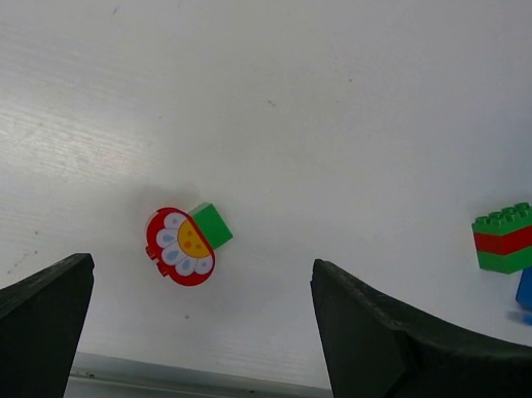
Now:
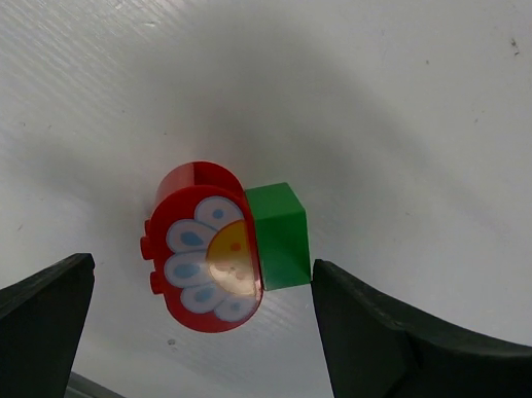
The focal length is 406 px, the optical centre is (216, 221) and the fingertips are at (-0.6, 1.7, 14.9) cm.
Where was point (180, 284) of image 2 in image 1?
[172, 263]
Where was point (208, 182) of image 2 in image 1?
[165, 212]
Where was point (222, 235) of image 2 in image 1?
[181, 230]
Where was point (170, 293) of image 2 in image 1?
[170, 270]
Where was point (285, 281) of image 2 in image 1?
[221, 240]
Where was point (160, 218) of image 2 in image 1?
[150, 233]
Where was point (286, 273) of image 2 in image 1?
[219, 236]
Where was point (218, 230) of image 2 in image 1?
[178, 229]
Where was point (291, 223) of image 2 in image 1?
[209, 210]
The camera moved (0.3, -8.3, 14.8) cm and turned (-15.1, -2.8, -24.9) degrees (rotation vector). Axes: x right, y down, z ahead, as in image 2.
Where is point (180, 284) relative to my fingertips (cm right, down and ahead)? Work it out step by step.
Match in image 1: (172, 263)
Lens distortion: small
Corrected for the turn = (172, 263) rotated by (15.1, 2.8, 24.9) degrees = (201, 140)
Shift in y = 140 - 284 = -144 px
Pixels from centre = 140 - 221 = -81 px
Depth = (focal length × move down - pixels from centre × move ahead) / shift = (406 × (-8.3) - (-81) × 14.8) / (-144) = (-3369.8 - (-1198.8)) / (-144) = -2171 / (-144) = 15.1 cm
Right of the camera = (x - centre x) × depth / focal length = (180 - 216) × 15.1 / 406 = -1.3 cm
Down from the camera = (y - centre y) × depth / focal length = (284 - 221) × 15.1 / 406 = 2.3 cm
Offset = (right, down, depth) - fingertips = (-1.3, 2.3, 15.1) - (-0.6, 1.7, 14.9) = (-0.7, 0.6, 0.2) cm
Is that point where the fingertips would close? yes
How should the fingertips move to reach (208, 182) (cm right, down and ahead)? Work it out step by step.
Match in image 1: (165, 212)
Lens distortion: small
Corrected for the turn = (165, 212) rotated by (15.1, 2.8, 24.9) degrees = (215, 88)
Shift in y = 88 - 182 = -94 px
Pixels from centre = 88 - 221 = -133 px
Depth = (focal length × move down - pixels from centre × move ahead) / shift = (406 × (-8.3) - (-133) × 14.8) / (-94) = (-3369.8 - (-1968.4)) / (-94) = -1401.4 / (-94) = 14.9 cm
Right of the camera = (x - centre x) × depth / focal length = (208 - 216) × 14.9 / 406 = -0.3 cm
Down from the camera = (y - centre y) × depth / focal length = (182 - 221) × 14.9 / 406 = -1.4 cm
Offset = (right, down, depth) - fingertips = (-0.3, -1.4, 14.9) - (-0.6, 1.7, 14.9) = (0.3, -3.1, 0.0) cm
Is that point where the fingertips would close? no
